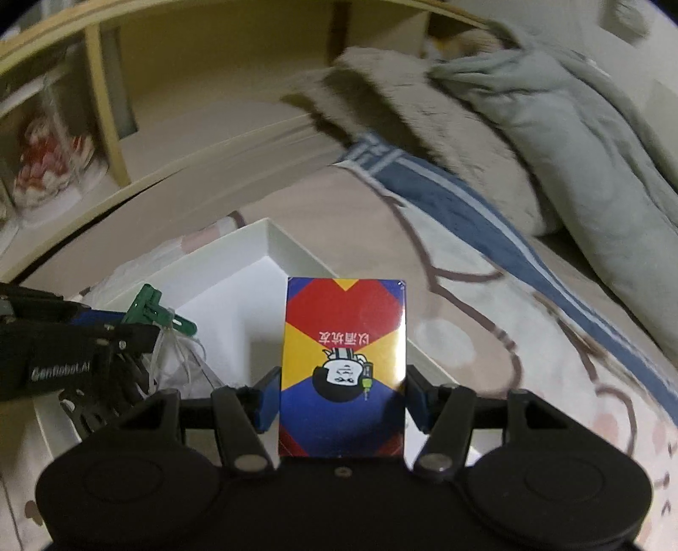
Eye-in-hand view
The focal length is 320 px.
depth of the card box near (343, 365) Around 13.0 cm.
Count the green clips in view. There is one green clip.
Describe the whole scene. A black gripper holds a small, colorful card box printed with an upside-down cartoon face, above a white open container on a patterned cloth. Another black robotic part and a green clip are at the left, near a wooden shelf with a clear display case. Grey and beige bedding or cushions are piled in the upper right.
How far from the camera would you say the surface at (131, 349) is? It's roughly 15.4 cm from the lens.
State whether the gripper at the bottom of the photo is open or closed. It is partly open, with its fingers closed around an object.
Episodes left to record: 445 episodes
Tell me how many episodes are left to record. 445 episodes
